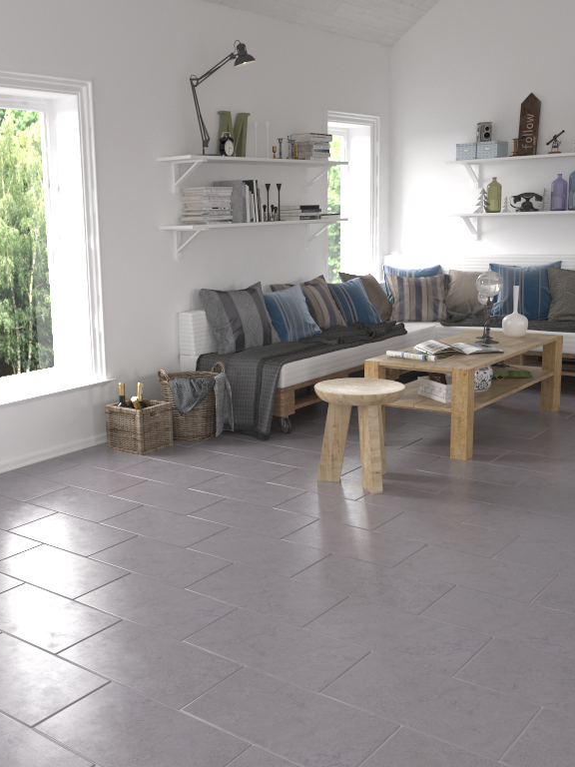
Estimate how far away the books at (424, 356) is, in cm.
499.0
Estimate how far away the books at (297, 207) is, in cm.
638.9
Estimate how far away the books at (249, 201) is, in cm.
587.9
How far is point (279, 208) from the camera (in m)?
6.18
